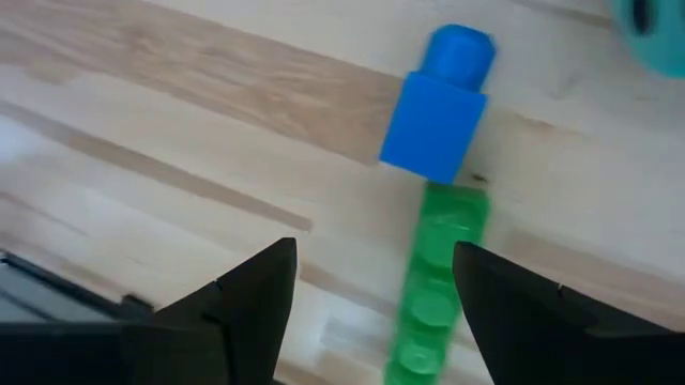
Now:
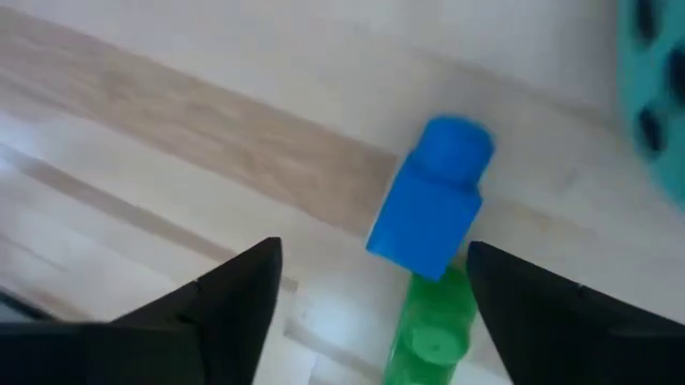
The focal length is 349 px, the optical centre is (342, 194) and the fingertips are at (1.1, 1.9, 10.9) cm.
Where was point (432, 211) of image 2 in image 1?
[440, 113]
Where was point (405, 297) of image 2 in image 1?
[418, 213]
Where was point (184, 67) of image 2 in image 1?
[200, 13]
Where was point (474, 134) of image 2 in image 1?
[476, 38]
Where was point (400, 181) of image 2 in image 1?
[409, 90]
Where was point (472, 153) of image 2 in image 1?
[475, 56]
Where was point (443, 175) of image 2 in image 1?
[449, 79]
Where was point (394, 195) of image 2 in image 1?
[404, 103]
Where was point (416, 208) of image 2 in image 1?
[425, 113]
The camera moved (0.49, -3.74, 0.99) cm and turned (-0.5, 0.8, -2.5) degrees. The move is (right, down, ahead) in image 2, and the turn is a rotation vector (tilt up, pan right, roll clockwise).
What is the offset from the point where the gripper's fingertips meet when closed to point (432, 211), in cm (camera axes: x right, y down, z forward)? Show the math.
In image 1: (440, 113)
Lens distortion: small
Corrected for the turn = (440, 113) rotated by (0.5, -0.8, 2.5) degrees = (438, 114)
Parallax in y = 114 - 211 = -97 px
Pixels from centre = 114 - 194 = -80 px
Depth = (focal length * move down - pixels from centre * move ahead) / parallax = (349 * (-3.74) - (-80) * 0.99) / (-97) = (-1305.26 - (-79.2)) / (-97) = -1226.06 / (-97) = 12.6 cm
Right of the camera = (x - centre x) * depth / focal length = (432 - 342) * 12.6 / 349 = 3.2 cm
Down from the camera = (y - centre y) * depth / focal length = (211 - 194) * 12.6 / 349 = 0.6 cm
From the fingertips = (right, down, depth) - fingertips = (3.2, 0.6, 12.6) - (1.1, 1.9, 10.9) = (2.1, -1.3, 1.7) cm
Would closing now pinch that exact spot? no
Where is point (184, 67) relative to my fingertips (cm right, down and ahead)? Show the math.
In image 1: (200, 13)
Lens distortion: small
Corrected for the turn = (200, 13) rotated by (0.5, -0.8, 2.5) degrees = (202, 2)
Parallax in y = 2 - 67 = -65 px
Pixels from centre = 2 - 194 = -192 px
Depth = (focal length * move down - pixels from centre * move ahead) / parallax = (349 * (-3.74) - (-192) * 0.99) / (-65) = (-1305.26 - (-190.08)) / (-65) = -1115.18 / (-65) = 17.2 cm
Right of the camera = (x - centre x) * depth / focal length = (184 - 342) * 17.2 / 349 = -7.8 cm
Down from the camera = (y - centre y) * depth / focal length = (67 - 194) * 17.2 / 349 = -6.3 cm
From the fingertips = (right, down, depth) - fingertips = (-7.8, -6.3, 17.2) - (1.1, 1.9, 10.9) = (-8.9, -8.2, 6.3) cm
Would closing now pinch that exact spot? no
